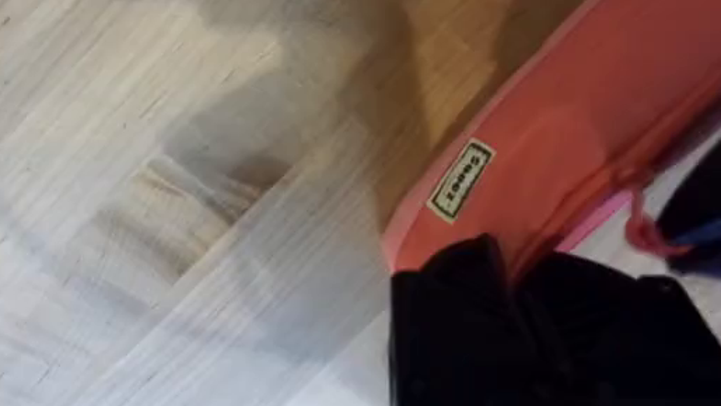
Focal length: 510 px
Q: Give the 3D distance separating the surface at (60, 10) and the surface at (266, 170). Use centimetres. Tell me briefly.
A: approx 10.1 centimetres
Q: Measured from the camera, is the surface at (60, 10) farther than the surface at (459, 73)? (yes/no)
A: No
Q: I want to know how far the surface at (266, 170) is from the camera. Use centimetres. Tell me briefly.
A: The surface at (266, 170) sits about 24.2 centimetres away.
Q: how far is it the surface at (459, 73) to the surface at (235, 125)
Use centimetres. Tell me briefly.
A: I get 10.9 centimetres.
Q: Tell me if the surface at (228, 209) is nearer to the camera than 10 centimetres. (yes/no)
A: No
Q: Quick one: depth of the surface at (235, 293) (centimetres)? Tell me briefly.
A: Roughly 25.6 centimetres.
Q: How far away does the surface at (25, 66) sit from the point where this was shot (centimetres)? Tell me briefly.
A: Estimated at 21.0 centimetres.
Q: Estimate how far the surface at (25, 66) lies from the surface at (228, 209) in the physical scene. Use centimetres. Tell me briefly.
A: I'd say 9.7 centimetres.
